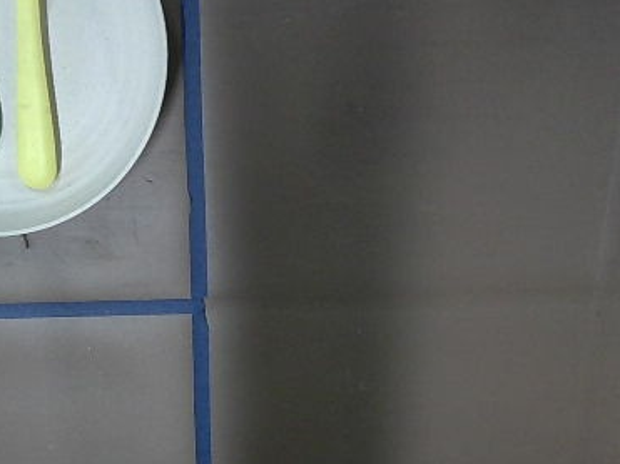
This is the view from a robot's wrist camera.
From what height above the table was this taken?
About 445 mm.
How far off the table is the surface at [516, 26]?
About 0 mm.
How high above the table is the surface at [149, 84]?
About 15 mm.
